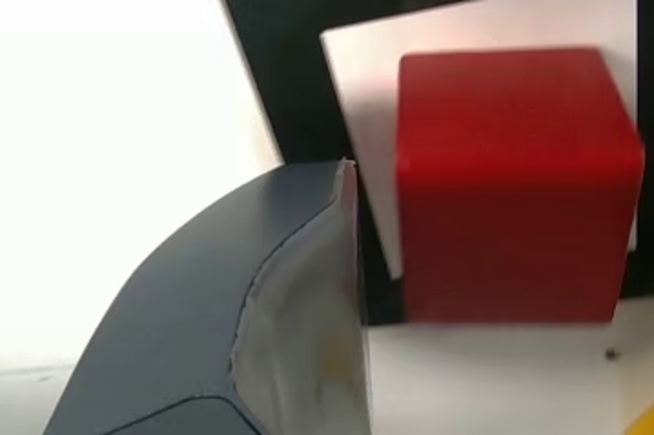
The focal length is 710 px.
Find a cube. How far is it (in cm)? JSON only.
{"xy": [518, 184], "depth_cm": 11.7}
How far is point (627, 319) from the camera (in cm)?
19.1
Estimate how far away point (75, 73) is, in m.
0.157
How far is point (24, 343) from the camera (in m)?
0.221
